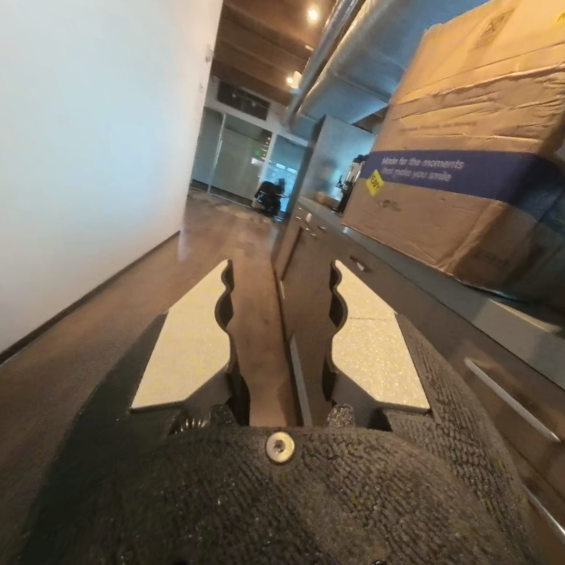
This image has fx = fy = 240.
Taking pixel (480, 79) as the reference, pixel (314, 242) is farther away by 139 centimeters.
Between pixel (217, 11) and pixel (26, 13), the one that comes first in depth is pixel (26, 13).
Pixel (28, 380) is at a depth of 107 centimeters.
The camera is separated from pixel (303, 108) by 499 centimeters.
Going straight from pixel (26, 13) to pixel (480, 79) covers 139 centimeters.
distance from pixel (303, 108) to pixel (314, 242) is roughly 453 centimeters
